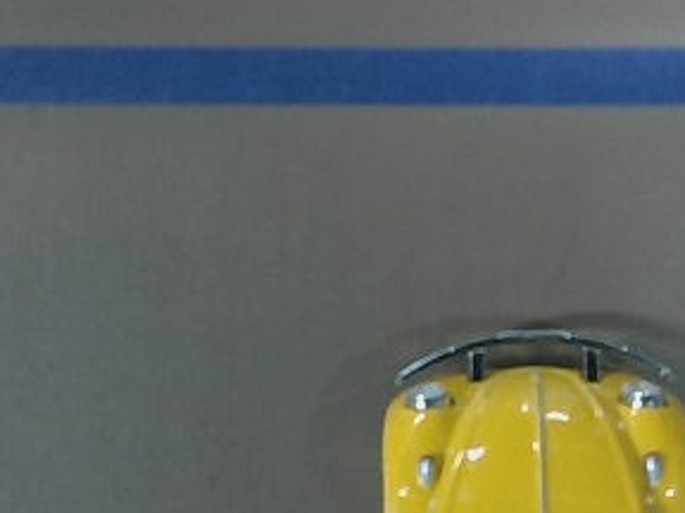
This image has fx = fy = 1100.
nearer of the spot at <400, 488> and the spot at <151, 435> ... the spot at <400, 488>
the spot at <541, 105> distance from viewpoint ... 7 inches
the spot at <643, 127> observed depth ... 7 inches
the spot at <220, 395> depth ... 7 inches
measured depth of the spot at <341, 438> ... 7 inches
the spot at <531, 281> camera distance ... 7 inches
